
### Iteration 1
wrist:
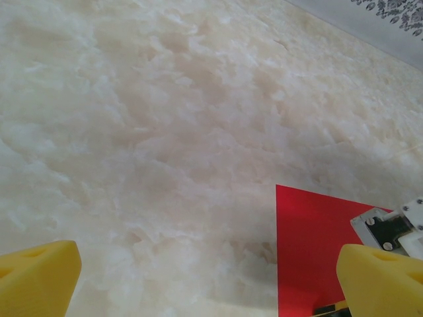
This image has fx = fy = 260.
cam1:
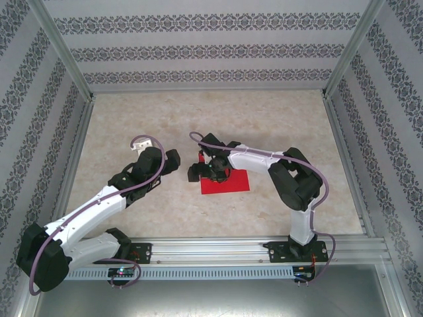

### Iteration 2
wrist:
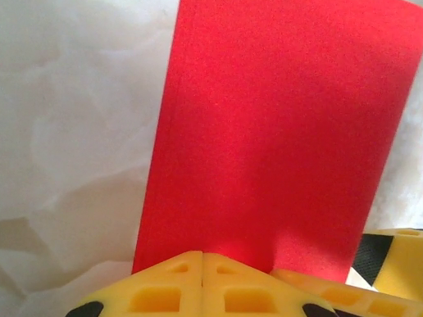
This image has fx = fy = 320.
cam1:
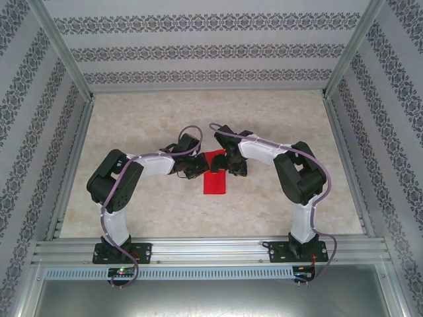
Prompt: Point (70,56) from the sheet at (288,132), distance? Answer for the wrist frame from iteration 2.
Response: roughly 69 mm

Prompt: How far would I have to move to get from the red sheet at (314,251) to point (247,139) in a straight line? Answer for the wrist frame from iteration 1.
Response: roughly 146 mm

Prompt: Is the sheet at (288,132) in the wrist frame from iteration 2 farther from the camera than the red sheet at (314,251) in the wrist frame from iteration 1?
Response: nope

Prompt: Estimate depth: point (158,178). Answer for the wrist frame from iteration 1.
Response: roughly 255 mm

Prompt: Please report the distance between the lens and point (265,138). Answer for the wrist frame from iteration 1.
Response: roughly 321 mm

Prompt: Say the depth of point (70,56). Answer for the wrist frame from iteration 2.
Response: roughly 64 mm

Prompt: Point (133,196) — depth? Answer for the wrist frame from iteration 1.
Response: roughly 240 mm

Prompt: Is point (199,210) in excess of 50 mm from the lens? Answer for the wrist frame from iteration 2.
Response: yep

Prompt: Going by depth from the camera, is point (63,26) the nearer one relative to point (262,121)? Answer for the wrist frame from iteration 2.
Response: yep

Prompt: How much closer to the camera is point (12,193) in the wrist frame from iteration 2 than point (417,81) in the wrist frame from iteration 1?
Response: 452 mm

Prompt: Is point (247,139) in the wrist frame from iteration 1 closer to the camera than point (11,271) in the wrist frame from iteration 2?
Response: nope

